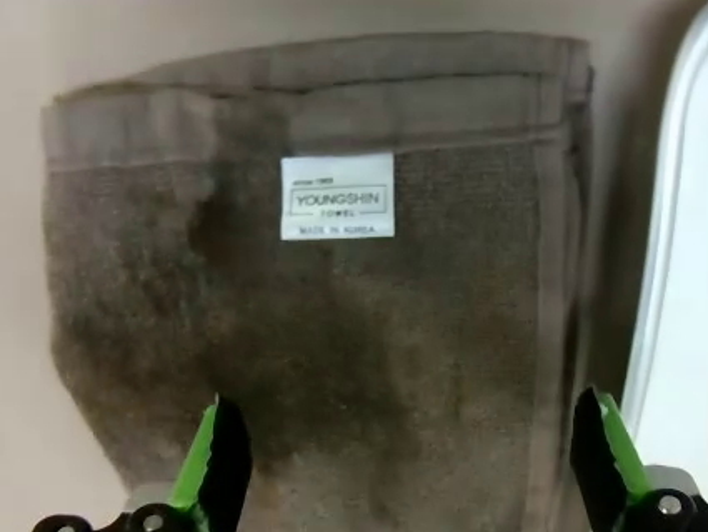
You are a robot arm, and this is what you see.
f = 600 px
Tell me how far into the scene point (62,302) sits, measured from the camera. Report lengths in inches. roughly 6.8 inches
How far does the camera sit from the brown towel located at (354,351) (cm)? roughly 18.2 centimetres
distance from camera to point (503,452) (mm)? roughly 183 millimetres
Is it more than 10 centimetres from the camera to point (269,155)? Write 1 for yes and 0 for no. 1
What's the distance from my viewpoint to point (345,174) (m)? roughly 0.161 metres
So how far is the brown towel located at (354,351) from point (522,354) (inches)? roughly 2.0 inches
